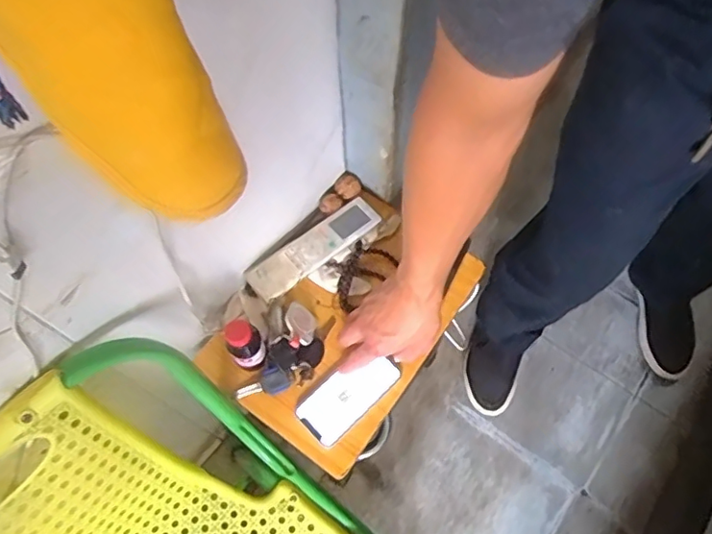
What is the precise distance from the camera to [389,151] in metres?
0.72

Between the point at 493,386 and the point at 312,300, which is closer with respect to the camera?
the point at 312,300

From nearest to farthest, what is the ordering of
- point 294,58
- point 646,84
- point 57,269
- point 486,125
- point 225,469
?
point 486,125 < point 57,269 < point 646,84 < point 294,58 < point 225,469

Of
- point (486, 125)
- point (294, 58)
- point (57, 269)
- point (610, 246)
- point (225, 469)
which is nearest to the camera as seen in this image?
point (486, 125)

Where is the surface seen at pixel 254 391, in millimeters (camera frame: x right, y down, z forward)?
(-127, 155, 710)

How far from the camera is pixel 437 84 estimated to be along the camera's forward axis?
0.37 metres

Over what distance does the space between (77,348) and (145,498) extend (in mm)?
226

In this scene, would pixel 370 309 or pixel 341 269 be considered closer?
pixel 370 309

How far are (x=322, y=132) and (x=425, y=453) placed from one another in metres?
0.68

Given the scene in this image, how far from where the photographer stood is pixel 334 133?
2.413 ft

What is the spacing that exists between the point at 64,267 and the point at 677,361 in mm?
1117

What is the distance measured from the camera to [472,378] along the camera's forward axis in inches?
43.86

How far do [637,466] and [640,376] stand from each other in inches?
6.84

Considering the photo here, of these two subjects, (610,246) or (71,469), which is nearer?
(71,469)

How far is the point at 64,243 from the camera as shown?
1.510 ft

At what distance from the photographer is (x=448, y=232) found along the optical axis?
0.48 metres

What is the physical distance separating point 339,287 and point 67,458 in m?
0.37

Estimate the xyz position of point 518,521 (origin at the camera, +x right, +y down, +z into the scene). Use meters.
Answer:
(0.292, 0.459, 1.030)

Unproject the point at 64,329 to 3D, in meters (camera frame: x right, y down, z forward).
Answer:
(-0.265, 0.057, 0.519)

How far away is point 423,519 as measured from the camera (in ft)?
3.40

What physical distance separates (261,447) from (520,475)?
555mm

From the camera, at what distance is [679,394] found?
1.12 m

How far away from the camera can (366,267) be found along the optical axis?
2.548 feet
